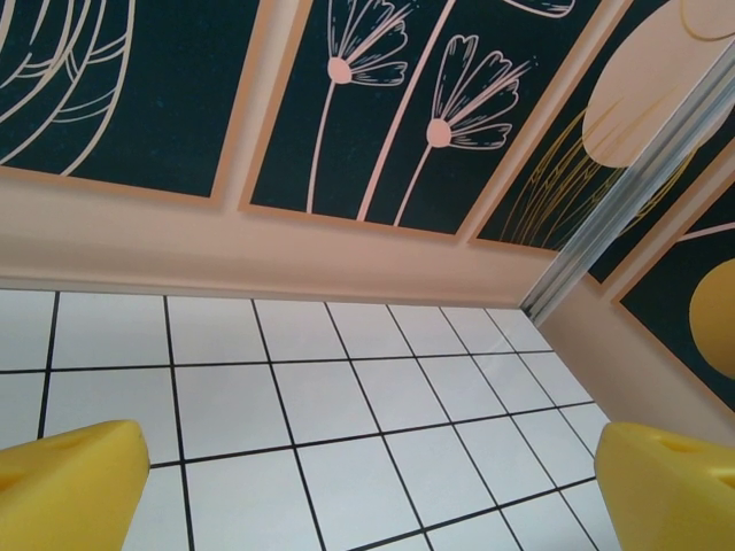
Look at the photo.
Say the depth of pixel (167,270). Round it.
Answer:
52 centimetres
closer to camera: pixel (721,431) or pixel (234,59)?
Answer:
pixel (234,59)
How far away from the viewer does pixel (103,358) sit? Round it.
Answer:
42 centimetres
